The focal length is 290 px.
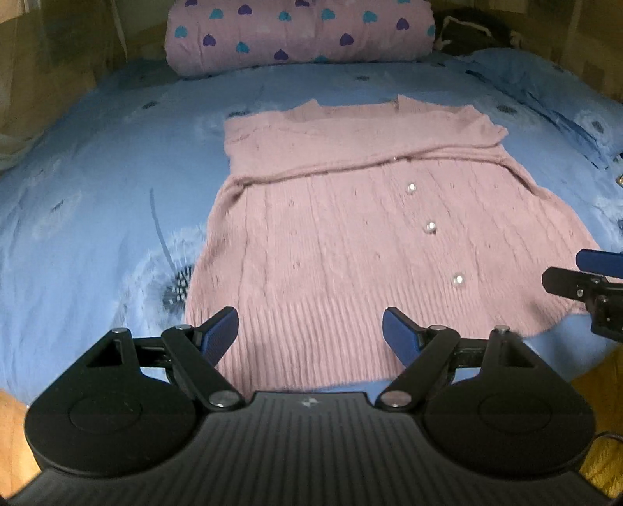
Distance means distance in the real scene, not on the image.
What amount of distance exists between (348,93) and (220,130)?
0.277 m

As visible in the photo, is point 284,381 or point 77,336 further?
point 77,336

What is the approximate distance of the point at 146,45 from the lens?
1090 mm

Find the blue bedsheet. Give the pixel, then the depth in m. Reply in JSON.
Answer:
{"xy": [97, 202], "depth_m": 0.363}

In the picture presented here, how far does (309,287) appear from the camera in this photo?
0.223 m

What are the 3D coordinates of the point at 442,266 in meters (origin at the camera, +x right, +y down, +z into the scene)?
(0.110, 0.019, 0.229)

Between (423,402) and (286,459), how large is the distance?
0.038 m

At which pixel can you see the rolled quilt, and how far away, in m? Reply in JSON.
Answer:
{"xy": [300, 35], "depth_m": 0.685}

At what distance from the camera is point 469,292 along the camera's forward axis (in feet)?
0.681

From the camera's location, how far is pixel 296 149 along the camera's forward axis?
1.174 ft

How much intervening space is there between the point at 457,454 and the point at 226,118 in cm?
58.6

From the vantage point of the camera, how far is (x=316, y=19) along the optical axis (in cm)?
65.5

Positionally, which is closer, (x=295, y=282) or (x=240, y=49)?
(x=295, y=282)

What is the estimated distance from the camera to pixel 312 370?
7.04 inches

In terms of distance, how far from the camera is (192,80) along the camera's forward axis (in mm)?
808

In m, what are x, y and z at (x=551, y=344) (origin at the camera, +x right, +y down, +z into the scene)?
(0.195, 0.082, 0.165)

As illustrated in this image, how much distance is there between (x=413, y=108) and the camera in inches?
18.56

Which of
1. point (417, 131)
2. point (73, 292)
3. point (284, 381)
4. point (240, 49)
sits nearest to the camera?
point (284, 381)

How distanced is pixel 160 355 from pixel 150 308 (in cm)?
14.9

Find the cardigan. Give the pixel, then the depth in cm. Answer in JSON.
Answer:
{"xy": [331, 241], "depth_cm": 25.9}
